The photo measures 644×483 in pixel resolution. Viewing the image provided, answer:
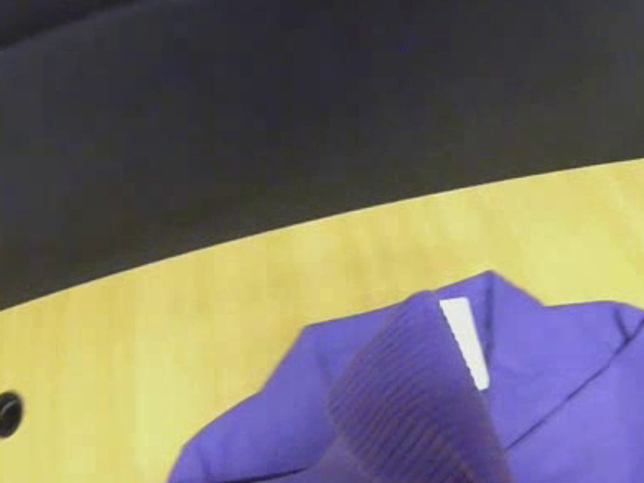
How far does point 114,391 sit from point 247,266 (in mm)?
199

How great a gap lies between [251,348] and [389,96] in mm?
277

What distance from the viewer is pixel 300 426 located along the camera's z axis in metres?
0.391

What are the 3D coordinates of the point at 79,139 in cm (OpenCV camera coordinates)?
(-21.0, -10.0, 40.4)

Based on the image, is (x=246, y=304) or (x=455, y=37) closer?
(x=455, y=37)

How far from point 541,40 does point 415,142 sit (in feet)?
0.516

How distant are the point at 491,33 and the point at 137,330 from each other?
455mm

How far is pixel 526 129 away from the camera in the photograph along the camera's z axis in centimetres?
48.7

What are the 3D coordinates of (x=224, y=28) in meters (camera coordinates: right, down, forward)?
(-0.080, -0.170, 0.348)

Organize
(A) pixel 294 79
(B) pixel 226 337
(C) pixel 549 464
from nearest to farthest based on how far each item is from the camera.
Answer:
(C) pixel 549 464 < (A) pixel 294 79 < (B) pixel 226 337

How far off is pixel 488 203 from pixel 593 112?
157 millimetres

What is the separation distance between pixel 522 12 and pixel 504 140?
0.545 feet

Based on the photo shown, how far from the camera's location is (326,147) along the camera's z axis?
1.558 ft

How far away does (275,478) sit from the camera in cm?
35.1

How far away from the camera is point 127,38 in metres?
0.337

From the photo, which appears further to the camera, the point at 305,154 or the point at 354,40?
the point at 305,154

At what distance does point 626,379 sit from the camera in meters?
0.346

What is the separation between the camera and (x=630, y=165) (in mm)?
549

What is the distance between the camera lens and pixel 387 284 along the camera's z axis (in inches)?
19.42

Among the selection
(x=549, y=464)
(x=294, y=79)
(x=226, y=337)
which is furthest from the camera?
(x=226, y=337)

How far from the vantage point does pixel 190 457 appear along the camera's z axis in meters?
0.390

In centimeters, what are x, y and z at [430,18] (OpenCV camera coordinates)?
(6.8, -19.4, 36.5)
